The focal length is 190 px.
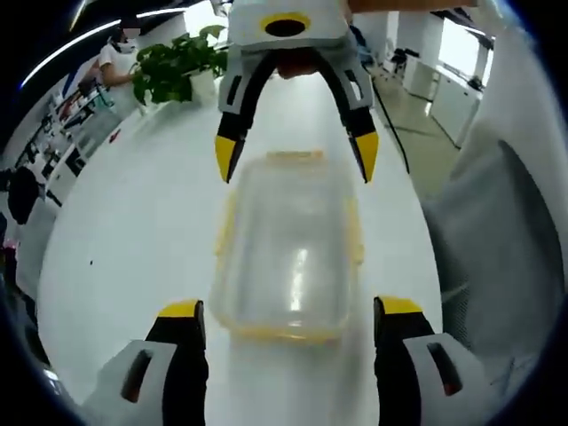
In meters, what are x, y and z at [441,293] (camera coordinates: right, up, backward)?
(0.210, -0.109, -0.177)

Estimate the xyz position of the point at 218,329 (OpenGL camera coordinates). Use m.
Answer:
(-0.077, -0.127, -0.168)

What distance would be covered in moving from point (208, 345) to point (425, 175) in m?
1.840

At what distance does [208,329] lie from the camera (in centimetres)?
16.8

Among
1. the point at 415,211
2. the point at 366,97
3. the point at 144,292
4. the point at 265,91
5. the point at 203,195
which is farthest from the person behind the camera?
the point at 265,91

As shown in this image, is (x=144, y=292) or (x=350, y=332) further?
(x=144, y=292)

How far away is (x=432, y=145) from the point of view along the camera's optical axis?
1575 mm

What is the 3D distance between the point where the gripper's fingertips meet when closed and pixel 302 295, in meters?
0.075

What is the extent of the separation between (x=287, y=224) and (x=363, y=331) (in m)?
0.156

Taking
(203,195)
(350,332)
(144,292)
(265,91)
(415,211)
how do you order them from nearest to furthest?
(350,332) → (144,292) → (415,211) → (203,195) → (265,91)

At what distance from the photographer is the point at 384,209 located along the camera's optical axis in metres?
0.239

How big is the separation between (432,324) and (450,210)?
0.159 meters

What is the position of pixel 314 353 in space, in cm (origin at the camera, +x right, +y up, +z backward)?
(2.7, -14.2, -15.1)

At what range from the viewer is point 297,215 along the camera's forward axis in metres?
0.243

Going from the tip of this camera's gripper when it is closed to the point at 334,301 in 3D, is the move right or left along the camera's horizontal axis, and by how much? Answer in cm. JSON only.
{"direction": "right", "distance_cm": 5.1}

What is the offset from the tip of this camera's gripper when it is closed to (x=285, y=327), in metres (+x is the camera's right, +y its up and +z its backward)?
(-0.001, -0.067, -0.045)

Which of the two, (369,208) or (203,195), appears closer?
(369,208)

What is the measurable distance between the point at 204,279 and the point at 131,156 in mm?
464

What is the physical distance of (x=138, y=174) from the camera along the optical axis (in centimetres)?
33.0

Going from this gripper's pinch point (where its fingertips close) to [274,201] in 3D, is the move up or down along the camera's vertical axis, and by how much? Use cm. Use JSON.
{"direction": "up", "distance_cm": 6.6}

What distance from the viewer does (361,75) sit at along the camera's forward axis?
11.5 cm

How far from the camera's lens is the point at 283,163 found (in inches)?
11.68

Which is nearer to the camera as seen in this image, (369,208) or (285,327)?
(285,327)

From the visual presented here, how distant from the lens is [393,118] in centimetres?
184.1

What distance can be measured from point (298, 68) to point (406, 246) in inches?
9.57

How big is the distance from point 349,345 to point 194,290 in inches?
7.30

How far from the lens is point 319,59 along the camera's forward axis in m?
0.117
